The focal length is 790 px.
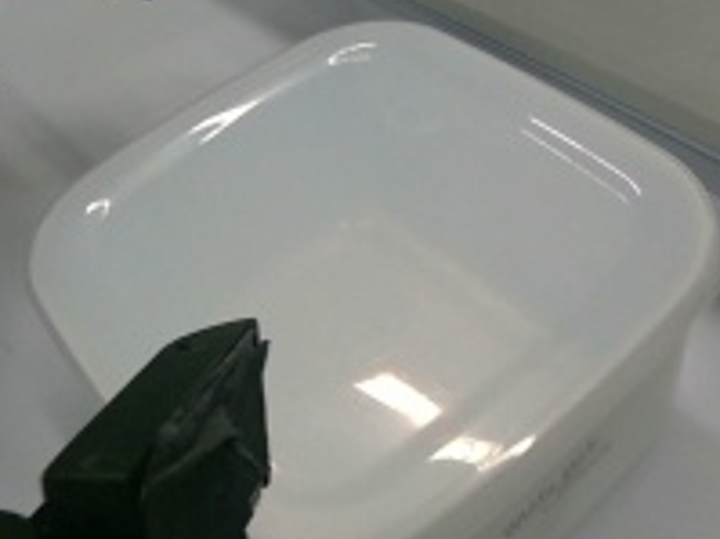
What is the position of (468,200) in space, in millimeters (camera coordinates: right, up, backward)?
(23, 14, -165)

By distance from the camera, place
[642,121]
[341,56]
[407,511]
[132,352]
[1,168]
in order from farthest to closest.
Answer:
1. [1,168]
2. [642,121]
3. [341,56]
4. [132,352]
5. [407,511]

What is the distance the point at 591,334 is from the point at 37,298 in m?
0.11

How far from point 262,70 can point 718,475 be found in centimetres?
14.7

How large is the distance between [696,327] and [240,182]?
0.12 m

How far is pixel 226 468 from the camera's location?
0.08 metres

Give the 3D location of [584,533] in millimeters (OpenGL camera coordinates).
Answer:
(52, -61, -172)

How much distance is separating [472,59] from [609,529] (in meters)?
0.11

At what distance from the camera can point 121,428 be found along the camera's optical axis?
0.08m

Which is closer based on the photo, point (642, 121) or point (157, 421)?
point (157, 421)

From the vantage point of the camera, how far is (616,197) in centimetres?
15.0

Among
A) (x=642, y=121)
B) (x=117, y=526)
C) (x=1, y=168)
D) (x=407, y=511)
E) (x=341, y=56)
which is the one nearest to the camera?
(x=117, y=526)

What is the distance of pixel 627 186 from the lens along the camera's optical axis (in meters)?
0.15

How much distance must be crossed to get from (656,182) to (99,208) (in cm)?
12.0

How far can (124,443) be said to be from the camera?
0.07 m

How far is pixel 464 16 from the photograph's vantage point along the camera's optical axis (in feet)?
0.97

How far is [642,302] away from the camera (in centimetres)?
13.2

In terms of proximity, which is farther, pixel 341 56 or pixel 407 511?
pixel 341 56

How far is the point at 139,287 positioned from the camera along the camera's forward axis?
0.554ft

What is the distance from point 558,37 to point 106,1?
0.733ft

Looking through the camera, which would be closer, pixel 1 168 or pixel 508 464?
pixel 508 464

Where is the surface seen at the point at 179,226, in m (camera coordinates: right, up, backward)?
(-0.038, 0.009, -0.178)

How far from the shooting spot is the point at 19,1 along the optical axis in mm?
407
